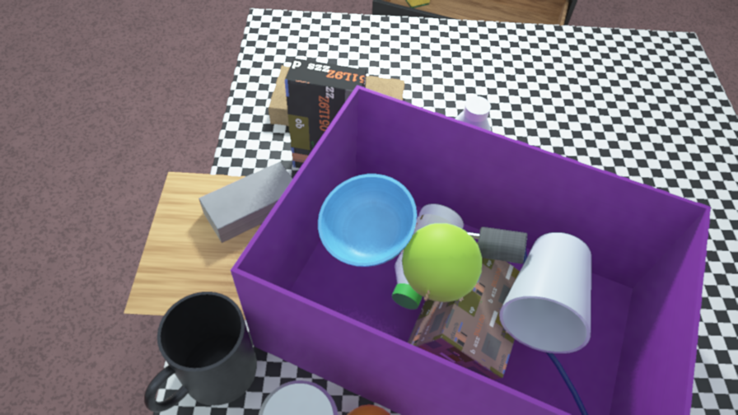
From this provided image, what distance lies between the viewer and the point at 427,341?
0.552m

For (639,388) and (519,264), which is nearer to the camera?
(639,388)

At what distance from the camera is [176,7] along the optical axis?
7.383 feet

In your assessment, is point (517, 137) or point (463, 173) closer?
point (463, 173)

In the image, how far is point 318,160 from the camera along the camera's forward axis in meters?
0.581

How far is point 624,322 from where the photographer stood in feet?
2.150

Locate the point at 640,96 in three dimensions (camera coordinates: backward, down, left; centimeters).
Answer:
(-88.9, -17.5, -42.9)

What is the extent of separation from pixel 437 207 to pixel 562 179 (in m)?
0.138

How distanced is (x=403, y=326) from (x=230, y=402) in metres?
0.202

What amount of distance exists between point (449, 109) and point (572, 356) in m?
0.401

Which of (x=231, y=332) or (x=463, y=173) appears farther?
(x=463, y=173)

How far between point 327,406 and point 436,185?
1.043ft

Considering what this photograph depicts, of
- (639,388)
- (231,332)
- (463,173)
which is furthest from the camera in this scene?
(463,173)

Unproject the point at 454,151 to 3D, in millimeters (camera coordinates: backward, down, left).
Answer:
(-634, -63, -96)

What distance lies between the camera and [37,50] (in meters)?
2.063

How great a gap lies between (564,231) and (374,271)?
0.228 metres

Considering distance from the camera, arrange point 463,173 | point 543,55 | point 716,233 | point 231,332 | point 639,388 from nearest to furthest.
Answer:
point 639,388
point 231,332
point 463,173
point 716,233
point 543,55

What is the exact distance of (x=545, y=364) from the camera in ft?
2.037

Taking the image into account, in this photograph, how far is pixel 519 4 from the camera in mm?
1617

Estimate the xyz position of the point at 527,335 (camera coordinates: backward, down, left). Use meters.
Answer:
(-0.560, 0.127, -0.158)

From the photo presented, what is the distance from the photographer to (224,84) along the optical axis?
2007 millimetres

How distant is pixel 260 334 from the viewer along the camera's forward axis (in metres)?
0.580

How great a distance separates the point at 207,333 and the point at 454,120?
352 millimetres
